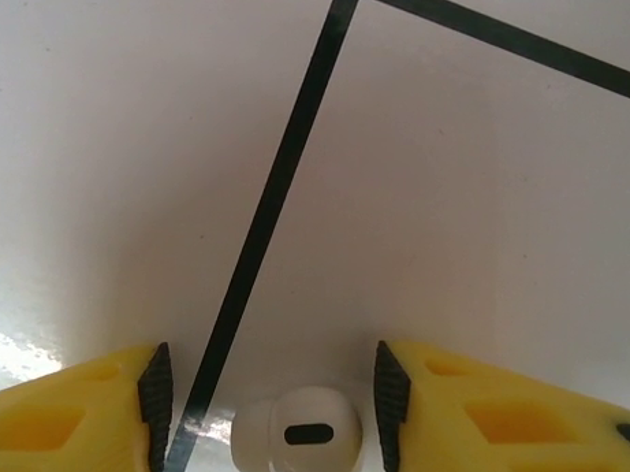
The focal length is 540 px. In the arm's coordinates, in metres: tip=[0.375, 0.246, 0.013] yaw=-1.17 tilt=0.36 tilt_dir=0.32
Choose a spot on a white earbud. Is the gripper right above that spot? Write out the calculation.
White earbud: pixel (295, 435)
Spot straight below the gripper: (272, 366)
Error right in the picture: about 0.003 m
Error up in the picture: about -0.009 m
Picture right, in the arm's axes = (cos(yaw), sin(yaw)) = (cos(-1.17), sin(-1.17)) = (0.390, -0.921)
Picture up, in the arm's axes = (-sin(yaw), cos(yaw)) = (0.921, 0.390)
Move = error right * picture right + error up * picture up = 0.003 * (0.390, -0.921) + (-0.009) * (0.921, 0.390) = (-0.007, -0.006) m
Goal = tip + move = (0.375, 0.246) + (-0.007, -0.006) = (0.368, 0.240) m
Length of the move = sqrt((-0.007)^2 + (-0.006)^2) = 0.009 m
Lined up (within 0.02 m)? 0.009 < 0.02, so yes
